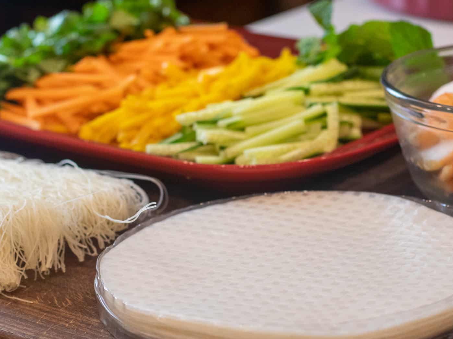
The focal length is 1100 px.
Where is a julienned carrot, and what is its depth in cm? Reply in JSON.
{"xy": [119, 75], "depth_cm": 86.3}
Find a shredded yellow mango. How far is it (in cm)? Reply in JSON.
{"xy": [180, 99], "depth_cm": 77.9}
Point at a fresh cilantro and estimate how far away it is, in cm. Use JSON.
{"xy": [48, 49], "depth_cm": 88.2}
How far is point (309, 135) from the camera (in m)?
0.717
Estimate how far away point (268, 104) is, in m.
0.732
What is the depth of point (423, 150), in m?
0.657
